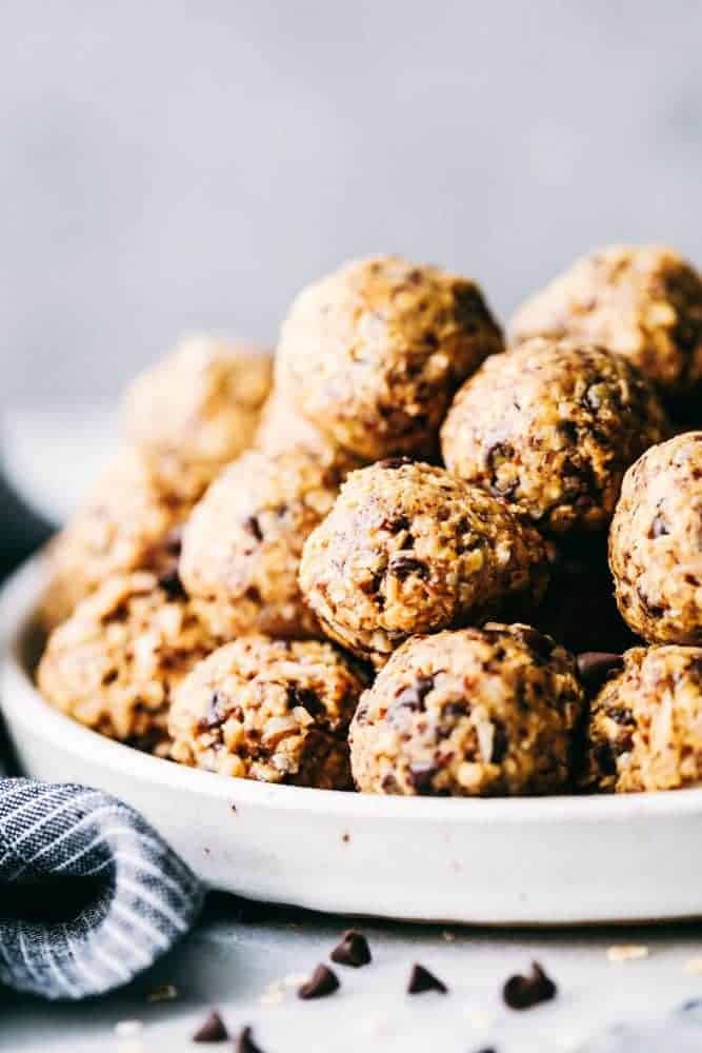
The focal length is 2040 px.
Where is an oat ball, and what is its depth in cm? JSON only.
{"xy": [416, 557], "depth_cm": 32.3}
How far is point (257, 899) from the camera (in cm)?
33.1
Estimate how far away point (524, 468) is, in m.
0.337
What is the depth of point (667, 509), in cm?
31.5
